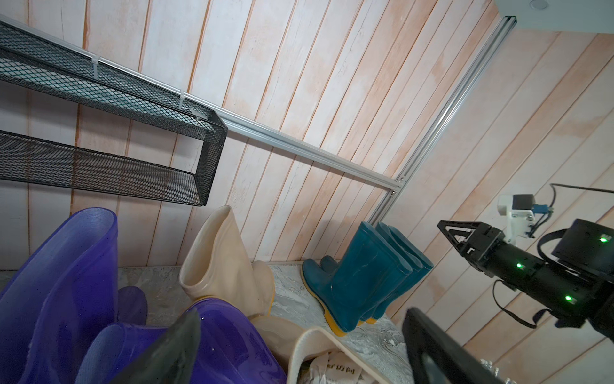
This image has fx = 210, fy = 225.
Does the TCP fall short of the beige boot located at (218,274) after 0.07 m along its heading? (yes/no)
yes
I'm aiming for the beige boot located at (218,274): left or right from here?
left
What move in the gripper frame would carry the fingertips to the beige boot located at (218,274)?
left by 0.117 m, down by 0.140 m, forward by 0.162 m
